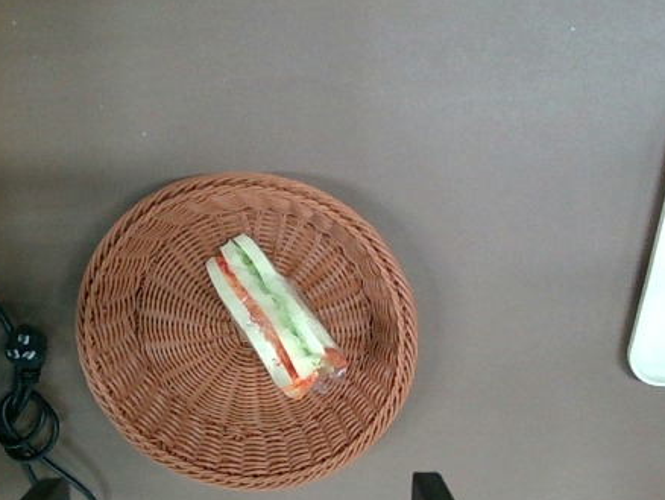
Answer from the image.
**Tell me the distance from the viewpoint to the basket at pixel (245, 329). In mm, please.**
Around 457 mm

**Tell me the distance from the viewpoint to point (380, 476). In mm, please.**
Around 598 mm

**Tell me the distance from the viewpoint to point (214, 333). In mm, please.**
Around 542 mm

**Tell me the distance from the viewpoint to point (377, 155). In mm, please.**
Around 517 mm

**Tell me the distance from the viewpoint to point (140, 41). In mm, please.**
Around 496 mm

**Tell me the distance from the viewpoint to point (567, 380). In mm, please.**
Around 570 mm

